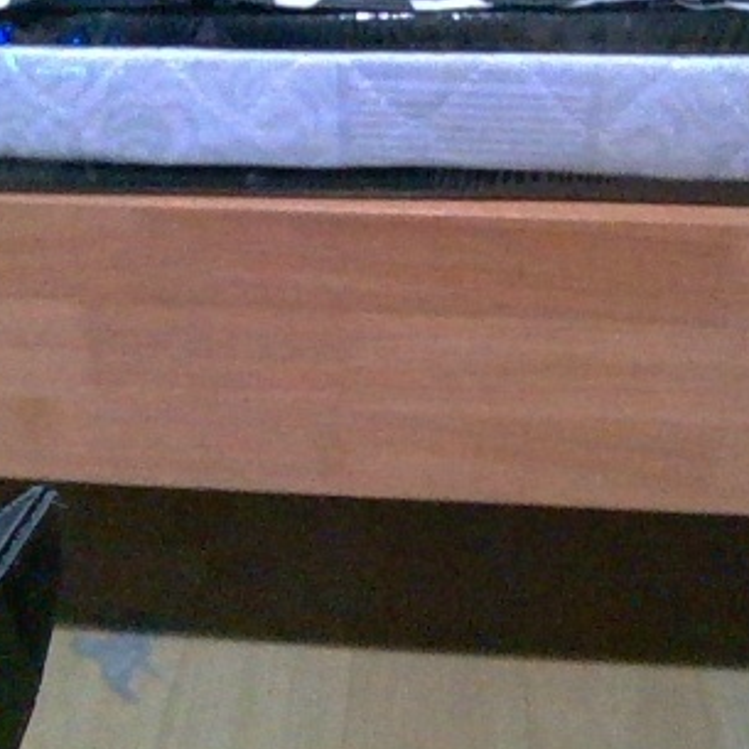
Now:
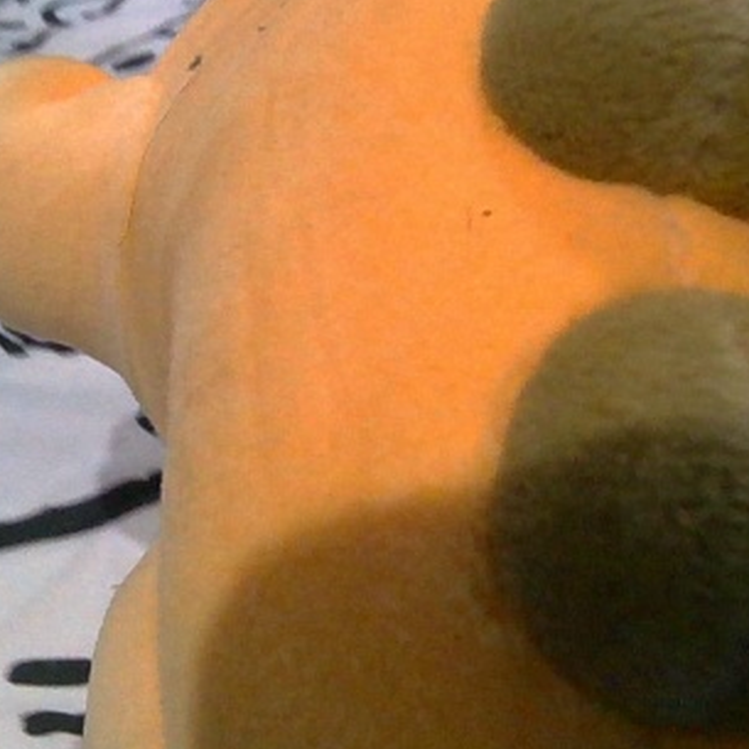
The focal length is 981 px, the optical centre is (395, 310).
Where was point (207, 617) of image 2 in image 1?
moved
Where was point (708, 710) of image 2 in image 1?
on the gripper
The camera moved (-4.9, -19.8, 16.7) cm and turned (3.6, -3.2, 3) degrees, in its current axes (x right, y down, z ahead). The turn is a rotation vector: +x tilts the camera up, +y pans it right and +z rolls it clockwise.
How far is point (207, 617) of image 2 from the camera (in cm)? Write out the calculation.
Match in image 1: it moved, so can't triangulate
Estimated depth ≈ 6.1 cm
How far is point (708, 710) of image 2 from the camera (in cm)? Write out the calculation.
Match in image 1: it moves with the camera, so can't triangulate
Estimated depth ≈ 5.0 cm
